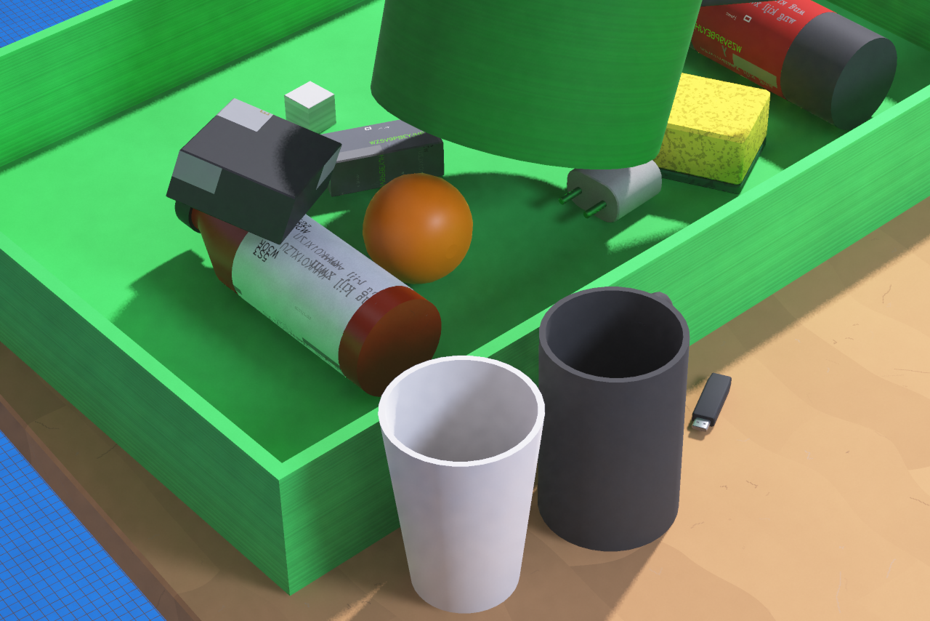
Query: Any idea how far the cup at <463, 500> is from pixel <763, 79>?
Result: 46.6cm
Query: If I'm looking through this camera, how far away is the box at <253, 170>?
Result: 111.5cm
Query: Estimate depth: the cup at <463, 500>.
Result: 94.5cm
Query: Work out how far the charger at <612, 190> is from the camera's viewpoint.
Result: 121.6cm
